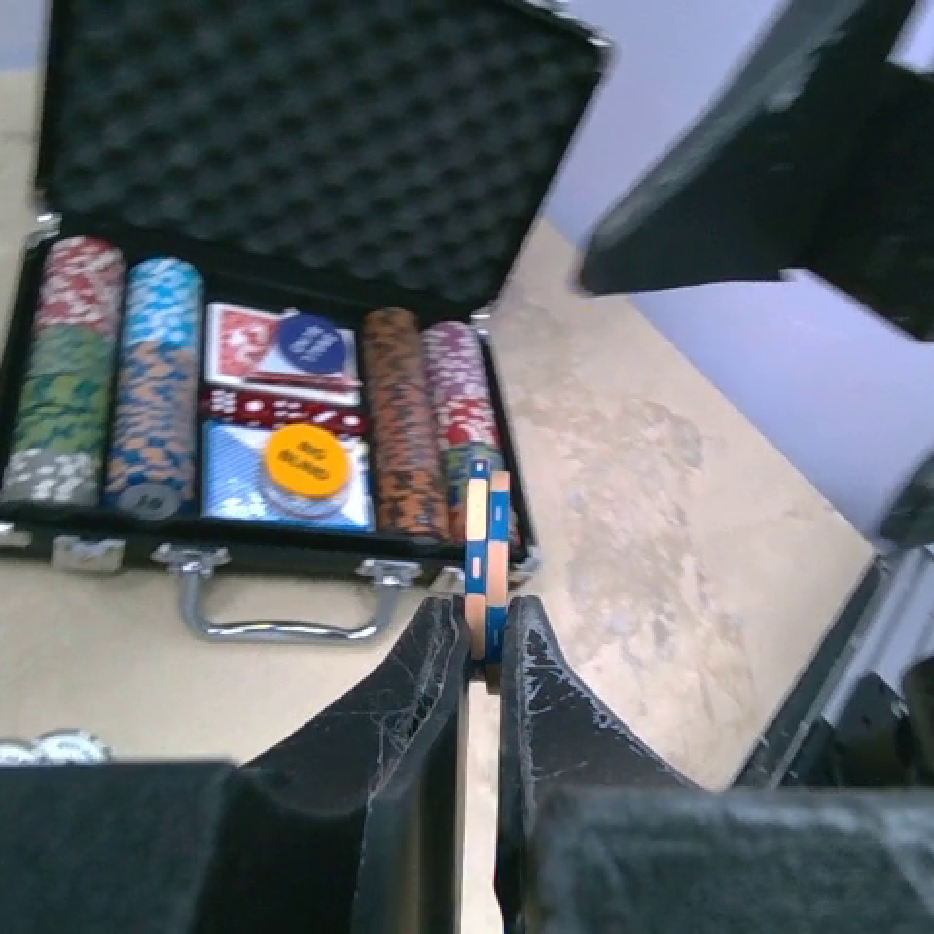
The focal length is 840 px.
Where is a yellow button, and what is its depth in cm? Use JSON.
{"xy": [306, 462], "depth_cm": 46.8}
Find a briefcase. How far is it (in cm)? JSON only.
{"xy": [300, 150], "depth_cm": 50.5}
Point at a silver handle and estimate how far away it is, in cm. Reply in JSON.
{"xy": [392, 574], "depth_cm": 45.9}
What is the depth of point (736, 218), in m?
0.176
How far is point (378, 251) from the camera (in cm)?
56.6
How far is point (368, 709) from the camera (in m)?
0.092
